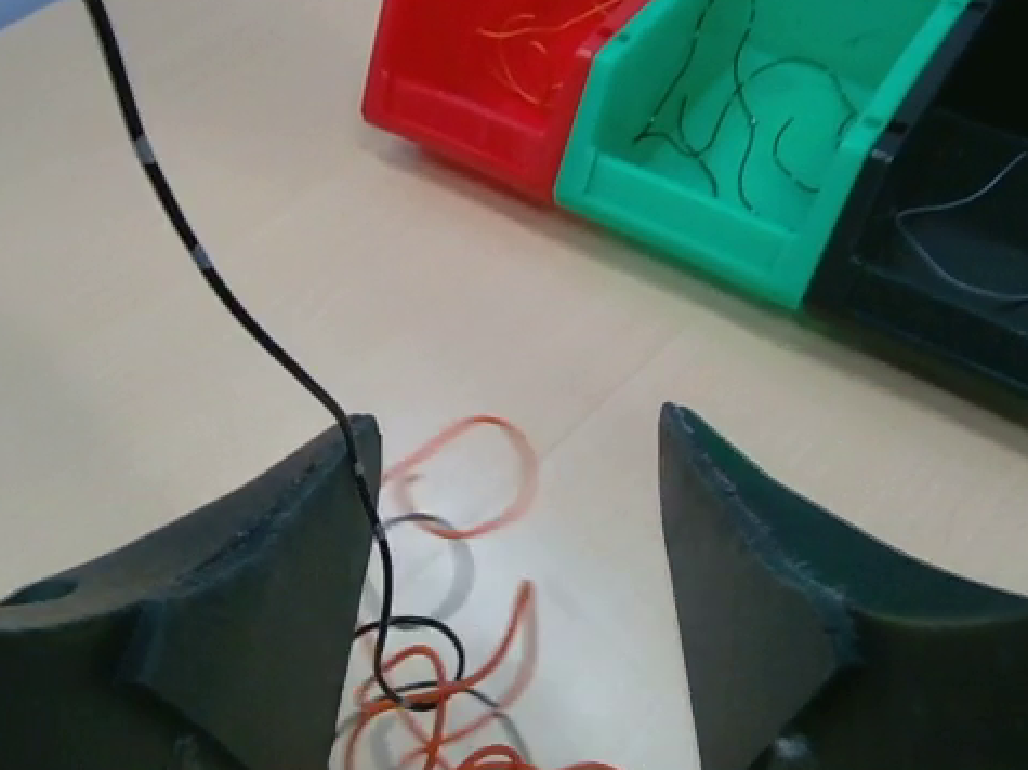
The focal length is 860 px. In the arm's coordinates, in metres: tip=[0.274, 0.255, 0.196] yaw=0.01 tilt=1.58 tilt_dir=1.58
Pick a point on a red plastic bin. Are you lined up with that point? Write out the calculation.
Red plastic bin: at (492, 31)
Where the gripper would land if lowered straight down: (585, 716)
Offset right in the image ≈ -0.037 m
Offset up in the image ≈ 0.346 m
Image right, in the arm's axes = (cos(yaw), sin(yaw)) = (cos(0.01), sin(0.01)) = (1.000, 0.010)
Image up, in the arm's axes = (-sin(yaw), cos(yaw)) = (-0.010, 1.000)
Move = offset right × image right + offset up × image up = -0.037 × (1.000, 0.010) + 0.346 × (-0.010, 1.000) = (-0.040, 0.346) m
Goal = tip + move = (0.274, 0.255) + (-0.040, 0.346) = (0.234, 0.601) m
Distance to move = √((-0.040)² + 0.346²) = 0.348 m
Lined up (within 0.02 m)? 0.348 ≥ 0.02, so no
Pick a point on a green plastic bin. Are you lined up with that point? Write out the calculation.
Green plastic bin: at (814, 16)
Where the gripper would land if lowered straight down: (585, 716)
Offset right in the image ≈ 0.132 m
Offset up in the image ≈ 0.317 m
Image right, in the arm's axes = (cos(yaw), sin(yaw)) = (cos(0.01), sin(0.01)) = (1.000, 0.010)
Image up, in the arm's axes = (-sin(yaw), cos(yaw)) = (-0.010, 1.000)
Move = offset right × image right + offset up × image up = 0.132 × (1.000, 0.010) + 0.317 × (-0.010, 1.000) = (0.129, 0.318) m
Goal = tip + move = (0.274, 0.255) + (0.129, 0.318) = (0.403, 0.573) m
Distance to move = √(0.129² + 0.318²) = 0.343 m
Lined up (within 0.02 m)? 0.343 ≥ 0.02, so no
